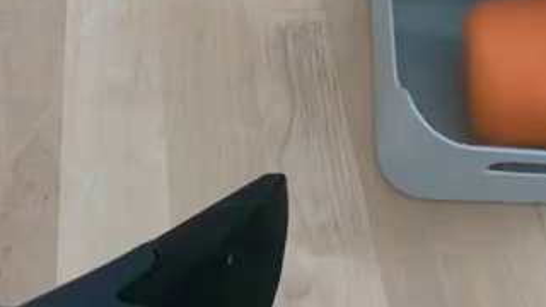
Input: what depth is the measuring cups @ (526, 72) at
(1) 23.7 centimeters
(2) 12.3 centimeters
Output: 1
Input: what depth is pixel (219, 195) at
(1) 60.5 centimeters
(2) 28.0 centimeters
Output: 2
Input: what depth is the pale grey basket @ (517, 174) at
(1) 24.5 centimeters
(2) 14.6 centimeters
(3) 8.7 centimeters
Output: 1
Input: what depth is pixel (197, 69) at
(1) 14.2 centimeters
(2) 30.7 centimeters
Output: 2
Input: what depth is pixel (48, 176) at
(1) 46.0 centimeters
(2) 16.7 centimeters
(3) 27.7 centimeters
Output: 3
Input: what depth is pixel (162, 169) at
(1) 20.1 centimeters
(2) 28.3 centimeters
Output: 2
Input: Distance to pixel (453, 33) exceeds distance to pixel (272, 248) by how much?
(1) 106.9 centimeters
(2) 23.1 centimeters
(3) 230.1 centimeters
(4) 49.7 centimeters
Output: 2
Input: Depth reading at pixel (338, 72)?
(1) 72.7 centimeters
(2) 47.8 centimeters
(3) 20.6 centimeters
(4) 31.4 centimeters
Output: 4
